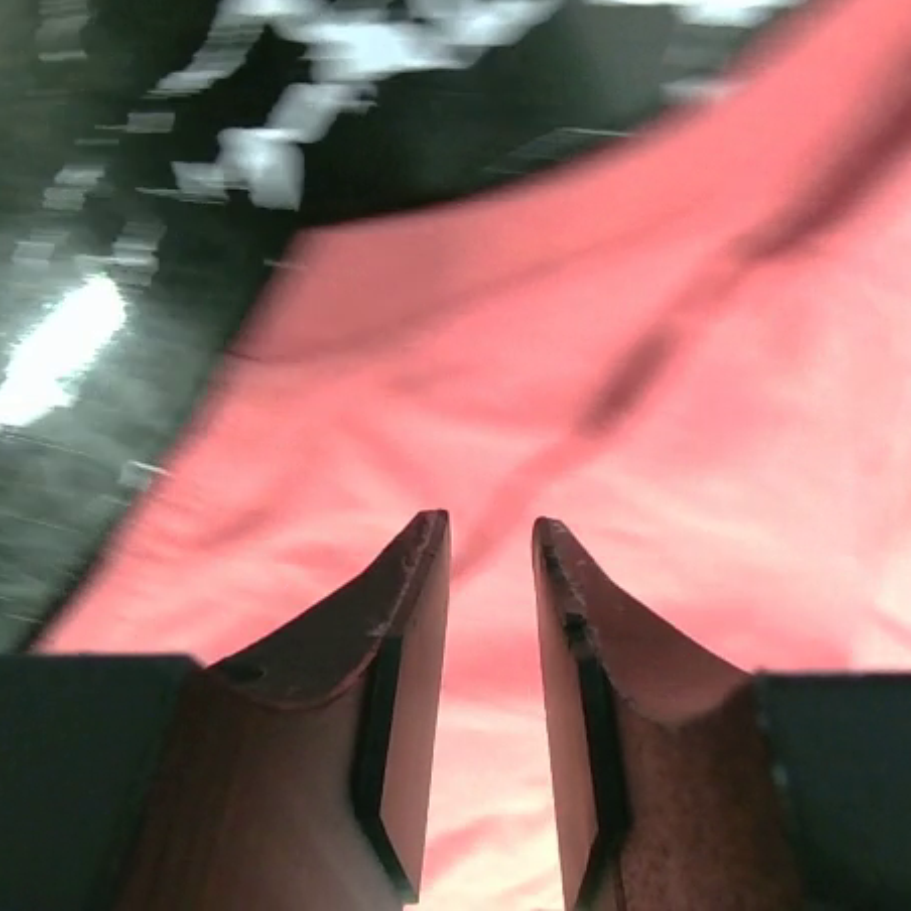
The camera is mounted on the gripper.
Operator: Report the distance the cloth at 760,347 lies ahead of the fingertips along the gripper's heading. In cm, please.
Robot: 6.0 cm
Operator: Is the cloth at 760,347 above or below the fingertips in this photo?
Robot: Above
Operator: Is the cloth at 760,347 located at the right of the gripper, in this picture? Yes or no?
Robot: Yes
